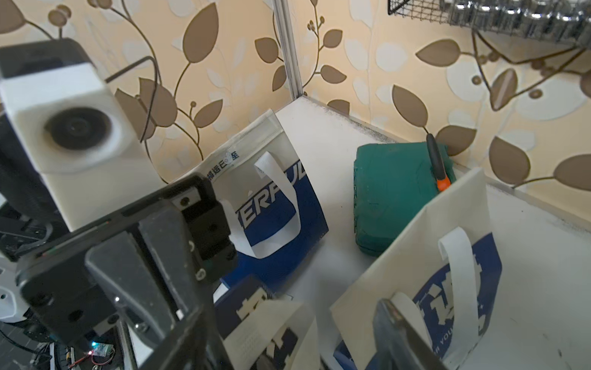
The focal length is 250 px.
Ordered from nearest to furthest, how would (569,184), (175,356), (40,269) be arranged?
(175,356) → (40,269) → (569,184)

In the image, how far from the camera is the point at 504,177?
0.54 m

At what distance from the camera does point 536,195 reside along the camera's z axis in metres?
0.51

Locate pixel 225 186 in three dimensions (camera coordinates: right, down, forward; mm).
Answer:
(-91, 2, 327)

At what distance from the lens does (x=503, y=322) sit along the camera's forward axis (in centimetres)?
39.1

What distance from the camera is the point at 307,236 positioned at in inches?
17.54

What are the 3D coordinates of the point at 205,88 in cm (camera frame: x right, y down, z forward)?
(-26.4, -26.5, 72.4)

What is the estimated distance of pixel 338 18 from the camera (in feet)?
2.03

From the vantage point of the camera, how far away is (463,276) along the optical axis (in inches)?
9.96

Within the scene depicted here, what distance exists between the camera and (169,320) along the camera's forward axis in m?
0.10

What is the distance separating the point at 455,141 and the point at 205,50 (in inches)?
25.93

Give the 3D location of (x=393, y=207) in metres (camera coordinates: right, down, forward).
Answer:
(0.179, 0.038, 0.479)

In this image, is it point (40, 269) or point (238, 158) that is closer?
point (40, 269)

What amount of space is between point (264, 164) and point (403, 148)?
14.25 inches

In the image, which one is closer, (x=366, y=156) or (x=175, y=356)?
(x=175, y=356)

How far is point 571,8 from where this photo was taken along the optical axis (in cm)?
23.8

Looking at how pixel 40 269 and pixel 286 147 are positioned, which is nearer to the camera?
pixel 40 269

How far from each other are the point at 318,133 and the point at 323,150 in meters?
0.08

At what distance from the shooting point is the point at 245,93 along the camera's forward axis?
0.82 metres

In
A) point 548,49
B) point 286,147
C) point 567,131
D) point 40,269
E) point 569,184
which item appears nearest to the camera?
point 40,269

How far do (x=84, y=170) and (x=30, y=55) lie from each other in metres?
0.05

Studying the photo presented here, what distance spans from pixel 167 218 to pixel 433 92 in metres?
0.58

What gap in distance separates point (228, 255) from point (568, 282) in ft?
1.72
